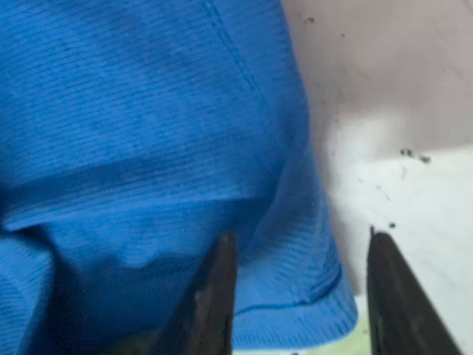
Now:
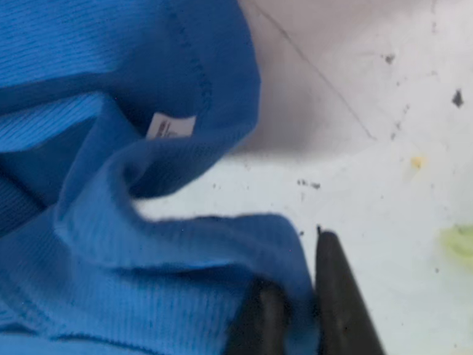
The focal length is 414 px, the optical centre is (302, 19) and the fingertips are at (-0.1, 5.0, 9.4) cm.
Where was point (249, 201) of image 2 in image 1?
[332, 173]
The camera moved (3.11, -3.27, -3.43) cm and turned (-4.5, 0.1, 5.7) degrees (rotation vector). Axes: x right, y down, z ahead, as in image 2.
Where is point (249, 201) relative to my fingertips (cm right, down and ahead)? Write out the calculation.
In image 1: (332, 173)
Lens distortion: small
Corrected for the turn = (332, 173) rotated by (4.5, -0.1, -5.7) degrees = (344, 133)
Shift in x = 344 - 249 = 95 px
Pixels from centre = 344 - 302 = 42 px
Depth = (focal length · move right - pixels from centre · move ahead) / shift = (414 · 3.11 - 42 · (-3.43)) / 95 = (1287.54 - (-144.06)) / 95 = 1431.6 / 95 = 15.1 cm
Right of the camera ≈ -1.9 cm
Down from the camera ≈ 6.2 cm
Offset = (right, down, depth) - fingertips = (-1.9, 6.2, 15.1) - (-0.1, 5.0, 9.4) = (-1.8, 1.2, 5.7) cm
Between the fingers? no
